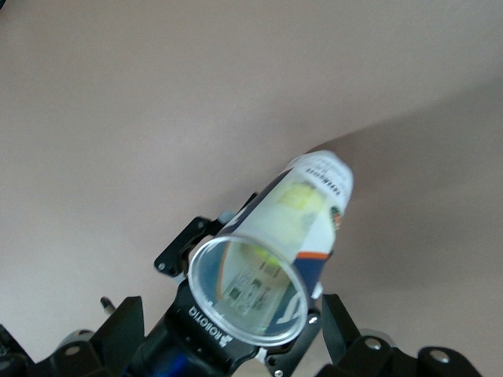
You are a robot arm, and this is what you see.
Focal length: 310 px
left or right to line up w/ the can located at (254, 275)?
Right

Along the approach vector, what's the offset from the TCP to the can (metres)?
0.05 meters

